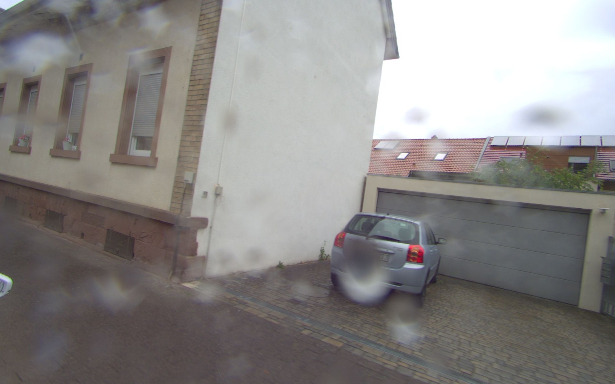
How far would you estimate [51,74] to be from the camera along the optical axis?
807cm

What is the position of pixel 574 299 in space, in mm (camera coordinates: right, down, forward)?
(6234, 2235, 7421)

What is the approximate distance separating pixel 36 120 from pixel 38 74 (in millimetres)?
1248

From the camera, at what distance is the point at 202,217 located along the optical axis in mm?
4991

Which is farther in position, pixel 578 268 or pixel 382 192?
pixel 382 192

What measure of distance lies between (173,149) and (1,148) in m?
8.41

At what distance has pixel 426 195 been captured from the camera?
938 cm

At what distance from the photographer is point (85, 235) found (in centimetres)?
640

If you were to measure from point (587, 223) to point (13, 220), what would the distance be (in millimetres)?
14294

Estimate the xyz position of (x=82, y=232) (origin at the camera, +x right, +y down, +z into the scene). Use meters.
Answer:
(-4.65, 0.62, 6.48)

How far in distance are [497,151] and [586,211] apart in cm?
2353

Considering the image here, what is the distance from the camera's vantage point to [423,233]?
512cm

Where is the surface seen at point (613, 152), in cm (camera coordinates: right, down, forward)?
(2296, -350, 2382)

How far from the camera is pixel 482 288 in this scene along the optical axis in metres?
8.08

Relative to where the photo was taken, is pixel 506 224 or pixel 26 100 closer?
pixel 506 224

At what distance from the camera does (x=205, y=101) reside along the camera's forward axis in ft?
15.9

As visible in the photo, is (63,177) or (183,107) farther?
(63,177)

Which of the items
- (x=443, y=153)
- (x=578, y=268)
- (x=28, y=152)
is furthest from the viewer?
(x=443, y=153)

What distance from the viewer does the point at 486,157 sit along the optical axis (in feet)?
91.8

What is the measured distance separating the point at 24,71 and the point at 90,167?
5.34 meters

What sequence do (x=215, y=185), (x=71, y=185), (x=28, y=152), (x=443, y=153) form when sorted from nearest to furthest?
(x=215, y=185) → (x=71, y=185) → (x=28, y=152) → (x=443, y=153)

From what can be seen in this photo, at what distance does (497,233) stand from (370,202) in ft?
11.7

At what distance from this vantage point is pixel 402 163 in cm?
3124
